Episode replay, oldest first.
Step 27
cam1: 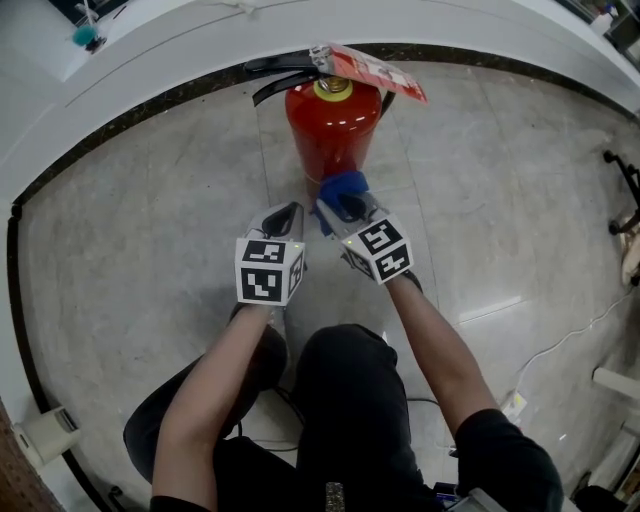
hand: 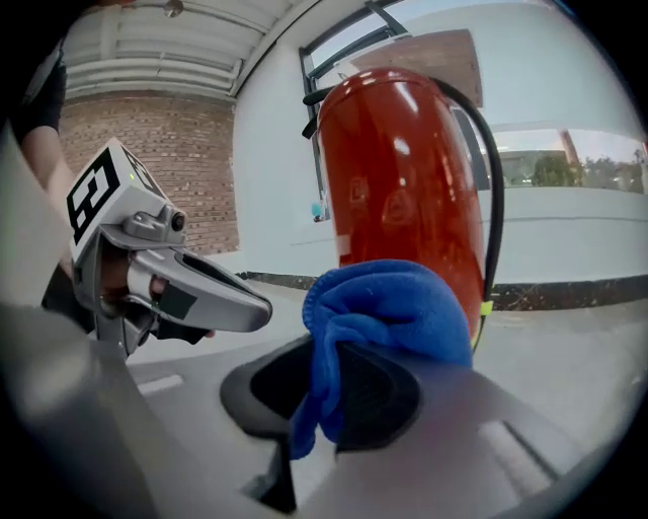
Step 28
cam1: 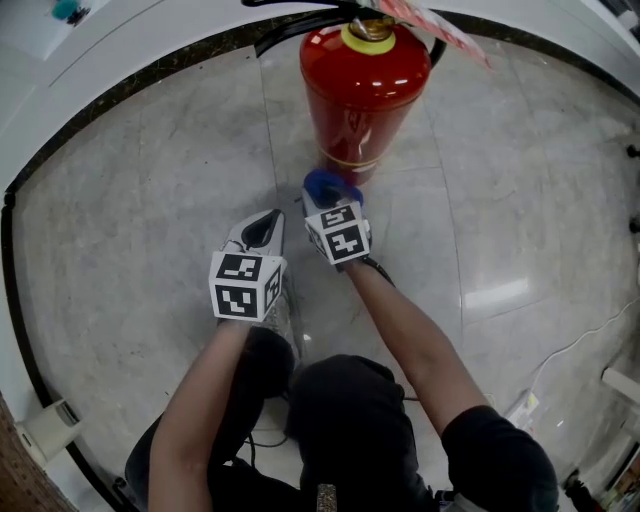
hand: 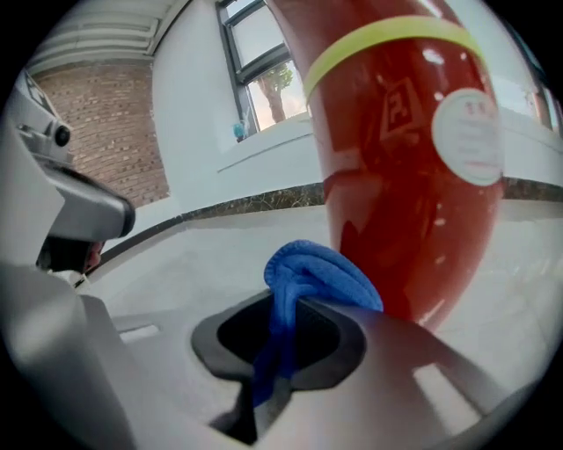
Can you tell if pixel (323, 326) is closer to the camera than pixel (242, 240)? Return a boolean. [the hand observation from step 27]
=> True
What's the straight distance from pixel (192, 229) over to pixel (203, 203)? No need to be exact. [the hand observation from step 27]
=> approx 0.3 m
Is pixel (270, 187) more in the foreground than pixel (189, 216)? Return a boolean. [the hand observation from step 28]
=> True
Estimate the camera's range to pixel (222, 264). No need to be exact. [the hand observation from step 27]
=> I'd say 1.5 m.
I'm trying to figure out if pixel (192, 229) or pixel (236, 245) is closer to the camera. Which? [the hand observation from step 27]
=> Pixel (192, 229) is nearer.
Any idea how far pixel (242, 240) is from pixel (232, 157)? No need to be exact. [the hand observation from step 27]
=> I'd say 1.1 m.
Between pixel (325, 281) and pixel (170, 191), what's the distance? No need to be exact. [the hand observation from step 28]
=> Approximately 1.8 m.
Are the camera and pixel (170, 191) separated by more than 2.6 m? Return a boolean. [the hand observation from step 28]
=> False
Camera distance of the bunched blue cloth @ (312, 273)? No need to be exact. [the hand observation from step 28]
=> Roughly 0.1 m from the viewpoint.
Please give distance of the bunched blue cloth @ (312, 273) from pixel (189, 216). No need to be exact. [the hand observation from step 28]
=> roughly 1.5 m
